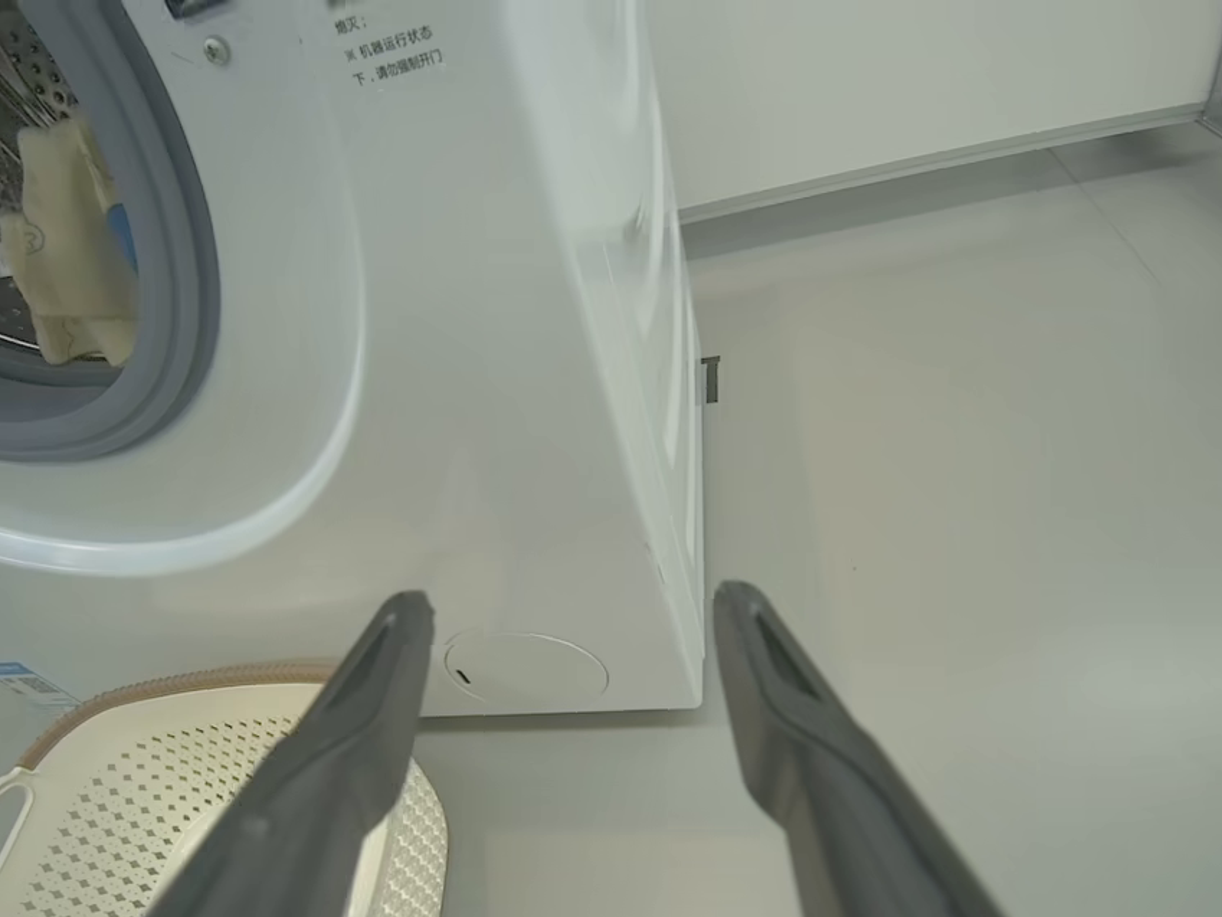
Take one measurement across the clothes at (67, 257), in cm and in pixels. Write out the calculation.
Physical size ≈ 12.4 cm
Edges: (38, 128), (89, 354)
Apparent size = sqrt((89 - 38)^2 + (354 - 128)^2) = 232 px
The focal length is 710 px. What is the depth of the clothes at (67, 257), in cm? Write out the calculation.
Depth = focal length * physical size / apparent size = 710 * 12.4 / 232 = 37.9 cm
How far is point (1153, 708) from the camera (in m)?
0.43
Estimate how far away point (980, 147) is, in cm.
78.0
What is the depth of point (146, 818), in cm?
52.5
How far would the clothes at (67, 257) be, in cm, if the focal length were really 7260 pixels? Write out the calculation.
Depth = focal length * physical size / apparent size = 7260 * 12.4 / 232 = 388.0 cm
